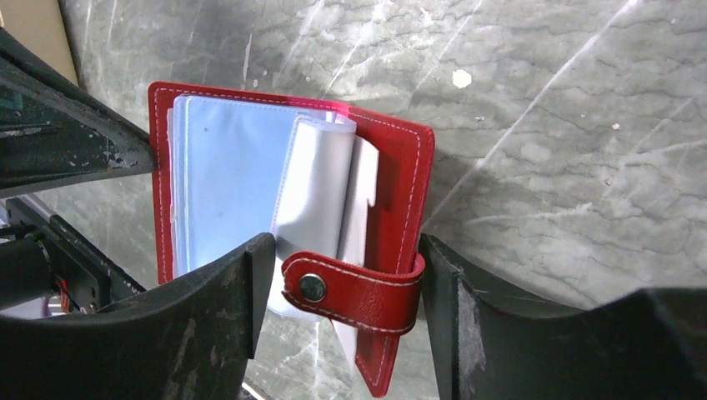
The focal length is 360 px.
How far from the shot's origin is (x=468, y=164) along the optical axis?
0.479ft

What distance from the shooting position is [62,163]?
150mm

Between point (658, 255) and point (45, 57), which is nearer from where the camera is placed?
point (658, 255)

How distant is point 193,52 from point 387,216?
16.8cm

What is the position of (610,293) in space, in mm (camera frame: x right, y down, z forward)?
(90, 34, 129)

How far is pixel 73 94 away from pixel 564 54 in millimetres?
191

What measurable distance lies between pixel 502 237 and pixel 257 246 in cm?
9.5

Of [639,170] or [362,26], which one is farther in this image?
[362,26]

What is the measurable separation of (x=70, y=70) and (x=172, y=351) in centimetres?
31.4

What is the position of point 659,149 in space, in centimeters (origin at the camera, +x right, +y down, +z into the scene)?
(9.6, -1.6, 11.4)

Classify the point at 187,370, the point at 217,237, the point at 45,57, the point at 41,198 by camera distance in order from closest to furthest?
the point at 187,370, the point at 217,237, the point at 45,57, the point at 41,198

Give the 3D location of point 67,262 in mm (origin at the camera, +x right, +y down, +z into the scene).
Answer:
(-285, 63, 348)

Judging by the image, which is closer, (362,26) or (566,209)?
(566,209)

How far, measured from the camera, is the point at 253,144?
15.3 cm

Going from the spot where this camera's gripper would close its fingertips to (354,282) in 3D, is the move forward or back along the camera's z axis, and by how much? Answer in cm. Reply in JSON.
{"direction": "back", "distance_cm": 3.0}

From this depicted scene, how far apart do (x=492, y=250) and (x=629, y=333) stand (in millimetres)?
112

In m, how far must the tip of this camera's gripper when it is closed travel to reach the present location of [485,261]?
0.058

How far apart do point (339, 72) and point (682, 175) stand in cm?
13.4

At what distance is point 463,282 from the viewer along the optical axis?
9.1cm

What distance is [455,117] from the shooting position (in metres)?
0.145

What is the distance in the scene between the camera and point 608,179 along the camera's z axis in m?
0.123

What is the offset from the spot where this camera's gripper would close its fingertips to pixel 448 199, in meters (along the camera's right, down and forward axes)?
(0.043, -0.018, 0.004)

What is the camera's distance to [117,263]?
12.55 inches

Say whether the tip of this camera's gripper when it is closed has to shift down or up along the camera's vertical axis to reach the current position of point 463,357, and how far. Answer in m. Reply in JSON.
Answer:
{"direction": "down", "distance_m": 0.021}

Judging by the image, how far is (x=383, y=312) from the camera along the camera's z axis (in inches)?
4.72

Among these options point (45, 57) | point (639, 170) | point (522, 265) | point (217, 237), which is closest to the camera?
point (639, 170)

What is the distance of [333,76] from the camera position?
170mm
